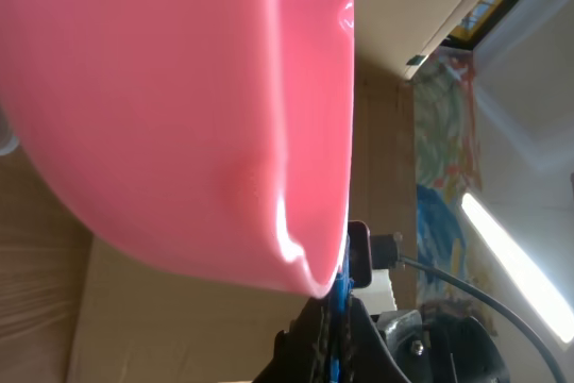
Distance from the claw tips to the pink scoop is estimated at 2.9 inches.
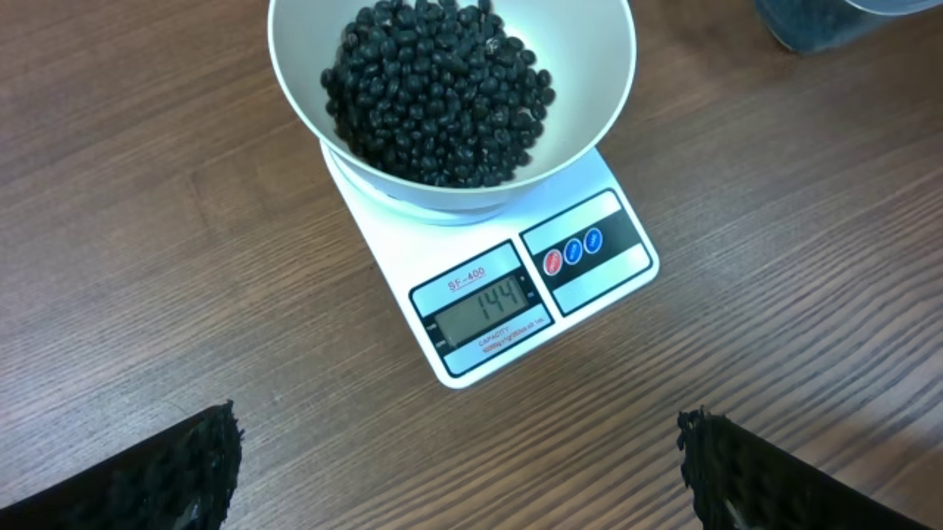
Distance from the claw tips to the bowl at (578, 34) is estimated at 9.5 inches.
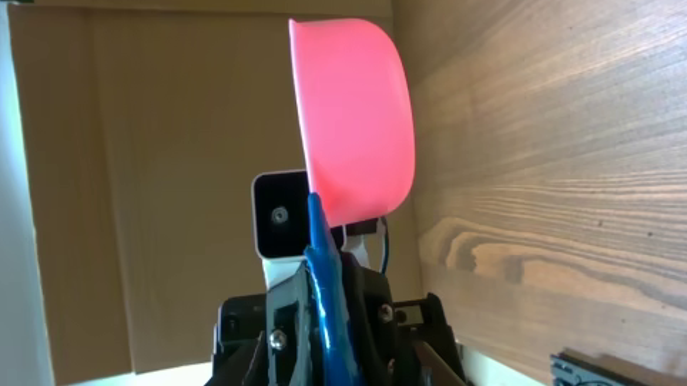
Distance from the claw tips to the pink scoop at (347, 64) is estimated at 3.2 inches.
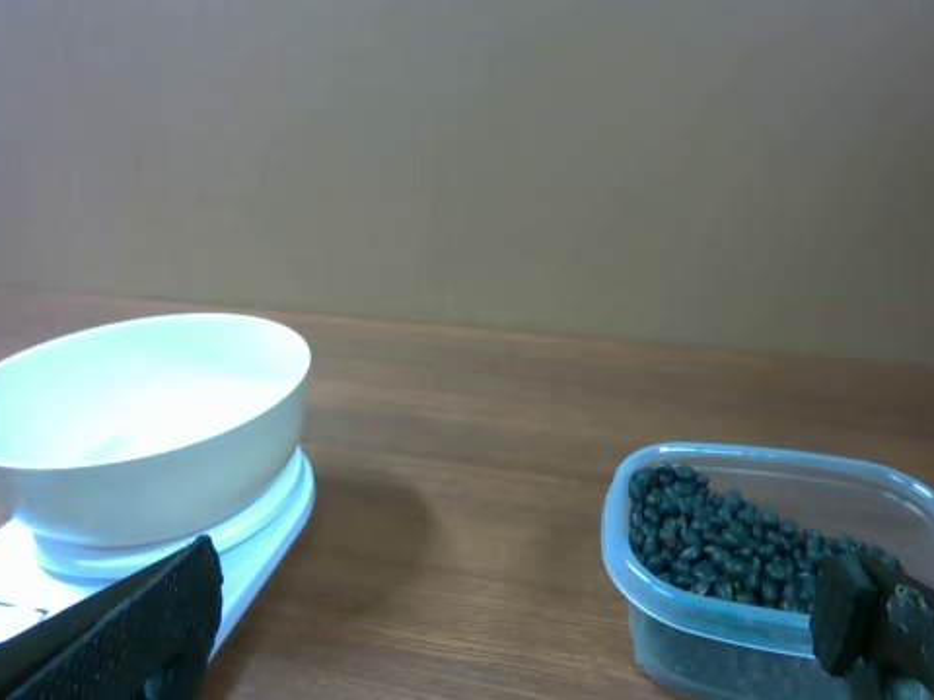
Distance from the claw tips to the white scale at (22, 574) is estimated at 13.2 inches.
